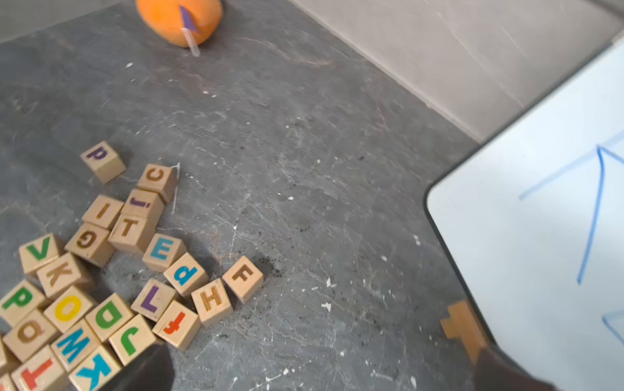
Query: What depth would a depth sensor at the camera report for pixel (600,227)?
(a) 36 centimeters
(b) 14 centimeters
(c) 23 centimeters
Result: (c) 23 centimeters
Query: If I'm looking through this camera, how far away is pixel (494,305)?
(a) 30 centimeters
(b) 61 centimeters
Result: (a) 30 centimeters
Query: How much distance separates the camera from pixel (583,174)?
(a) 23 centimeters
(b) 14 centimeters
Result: (a) 23 centimeters
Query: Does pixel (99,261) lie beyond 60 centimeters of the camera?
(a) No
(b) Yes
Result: (a) No
